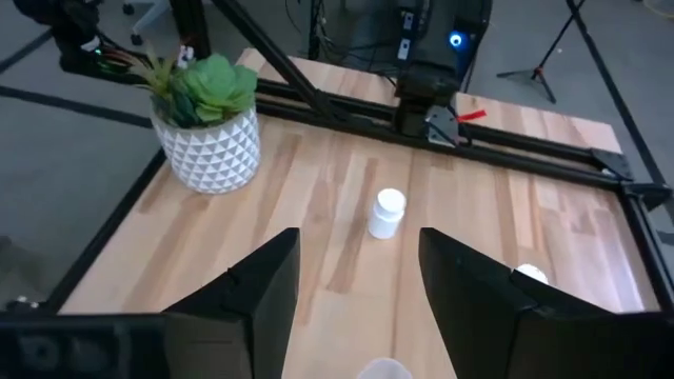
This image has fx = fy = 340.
From the tips of the fingers, how far forward along the approach axis is the bottle near <387, 214>?
(A) 51.5 cm (B) 17.1 cm (C) 29.6 cm (D) 89.6 cm
=> C
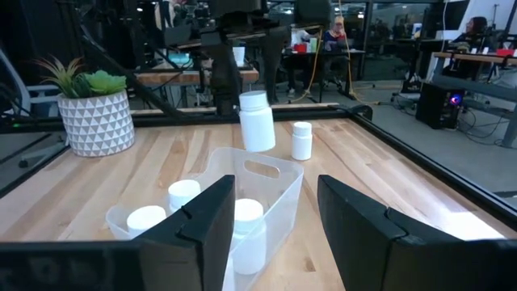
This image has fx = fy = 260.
From the tips of the fingers, how far forward along the approach axis is the round white cap near <254, 98>?
(A) 40.3 cm (B) 10.8 cm (C) 20.8 cm
=> C
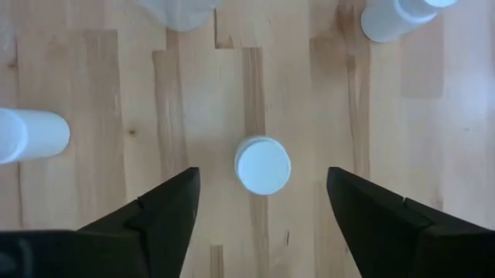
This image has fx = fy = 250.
From the tips of the fingers, how far forward along the approach axis is the bottle near <392, 18>?
(A) 8.0 cm (B) 18.8 cm (C) 12.3 cm (D) 5.2 cm
=> C
